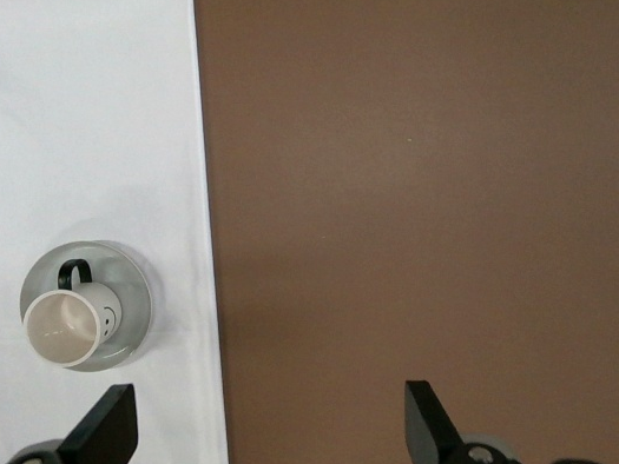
Prompt: What's the spatial distance between the gray plate seen at (133, 291) and the spot at (374, 210) in centimeters? Return JSON.
Response: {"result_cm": 35.1}

Prompt: What's the spatial distance between the spot at (422, 213) and the mug seen at (65, 326) in centimeters? Return JSON.
Response: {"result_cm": 51.4}

Prompt: What's the spatial distance between the spot at (505, 457) and the spot at (211, 157) in centimeters? Return JSON.
Response: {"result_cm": 57.3}

Prompt: What's the spatial distance between the spot at (238, 254) and the spot at (274, 443) in centimeters? Return JSON.
Response: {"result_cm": 27.6}

